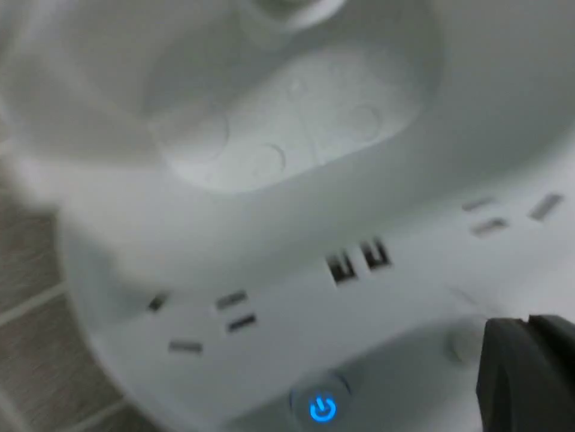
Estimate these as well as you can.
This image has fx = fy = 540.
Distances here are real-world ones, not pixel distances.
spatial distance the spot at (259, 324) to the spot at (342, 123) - 51 mm.
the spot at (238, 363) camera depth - 133 mm.
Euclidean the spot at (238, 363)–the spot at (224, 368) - 3 mm.
